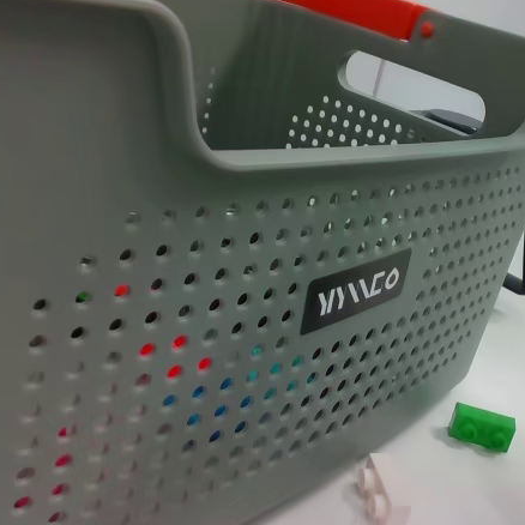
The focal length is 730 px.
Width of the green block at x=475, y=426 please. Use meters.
Around 0.017 m.

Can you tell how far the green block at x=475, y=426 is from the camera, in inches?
Around 14.6 in.

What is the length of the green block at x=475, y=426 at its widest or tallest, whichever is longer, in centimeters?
Around 3.1 cm.

